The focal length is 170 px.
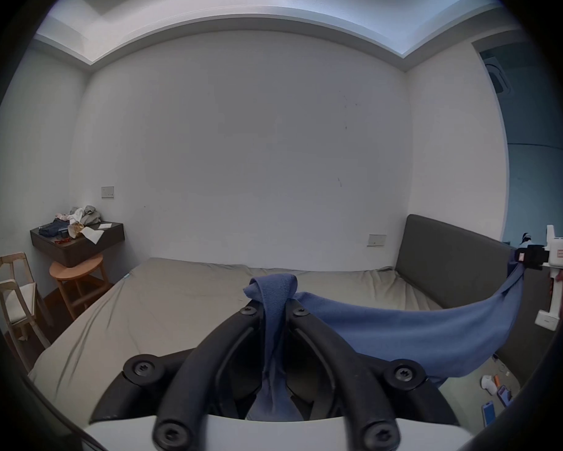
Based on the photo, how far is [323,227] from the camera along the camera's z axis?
116.5 centimetres

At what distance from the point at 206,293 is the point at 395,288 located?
1.209 meters

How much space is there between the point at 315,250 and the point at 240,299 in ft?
1.996

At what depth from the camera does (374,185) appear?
1131 mm

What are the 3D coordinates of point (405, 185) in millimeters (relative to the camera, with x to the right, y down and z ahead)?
(995, -313, 1149)

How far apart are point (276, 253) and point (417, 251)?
1.047 meters

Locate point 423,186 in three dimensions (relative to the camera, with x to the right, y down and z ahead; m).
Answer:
(1.092, -0.290, 1.038)

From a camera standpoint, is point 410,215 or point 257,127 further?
point 410,215

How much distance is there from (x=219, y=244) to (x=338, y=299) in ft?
2.709

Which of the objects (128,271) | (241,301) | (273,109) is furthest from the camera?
(128,271)

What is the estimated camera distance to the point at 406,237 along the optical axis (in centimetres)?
116.9

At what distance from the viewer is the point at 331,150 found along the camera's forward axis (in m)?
1.055

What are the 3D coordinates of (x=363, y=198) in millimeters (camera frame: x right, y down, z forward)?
(581, -189, 1146)

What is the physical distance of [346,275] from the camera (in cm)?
118.8

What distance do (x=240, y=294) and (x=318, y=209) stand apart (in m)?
0.713

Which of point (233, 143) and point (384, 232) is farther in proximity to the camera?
point (384, 232)

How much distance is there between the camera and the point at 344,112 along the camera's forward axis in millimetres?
1000

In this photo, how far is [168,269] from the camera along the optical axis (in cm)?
98.0

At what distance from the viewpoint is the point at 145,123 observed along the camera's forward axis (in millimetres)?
866

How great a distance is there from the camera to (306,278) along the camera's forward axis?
1.125m

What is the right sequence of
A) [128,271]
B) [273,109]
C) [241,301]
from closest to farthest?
[241,301] → [273,109] → [128,271]

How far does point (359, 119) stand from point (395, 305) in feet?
4.058

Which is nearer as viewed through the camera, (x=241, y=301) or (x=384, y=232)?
(x=241, y=301)
